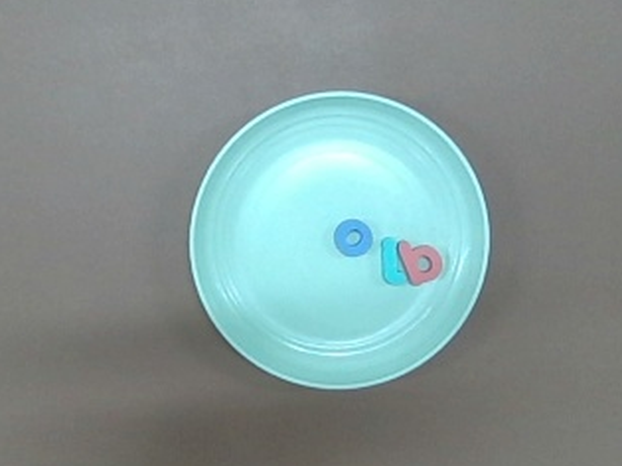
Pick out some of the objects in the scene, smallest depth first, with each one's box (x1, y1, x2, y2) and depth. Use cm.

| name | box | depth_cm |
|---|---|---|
| mint green plate | [190, 93, 490, 389] | 52.2 |
| teal letter | [381, 237, 407, 286] | 52.3 |
| red letter | [397, 241, 442, 286] | 52.3 |
| blue letter o | [334, 219, 373, 257] | 52.4 |

